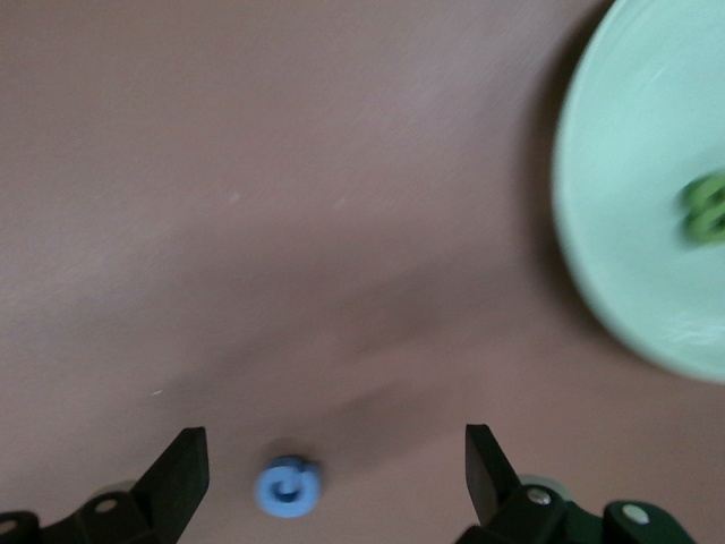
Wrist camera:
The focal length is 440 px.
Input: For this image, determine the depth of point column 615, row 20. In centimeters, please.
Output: 17.4 centimeters
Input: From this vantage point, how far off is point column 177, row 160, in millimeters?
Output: 202 millimeters
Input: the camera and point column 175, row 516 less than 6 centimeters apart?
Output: nope
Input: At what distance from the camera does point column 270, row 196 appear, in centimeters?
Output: 20.6 centimeters
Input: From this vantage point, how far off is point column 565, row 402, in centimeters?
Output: 22.8 centimeters
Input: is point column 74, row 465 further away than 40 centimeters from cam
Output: nope
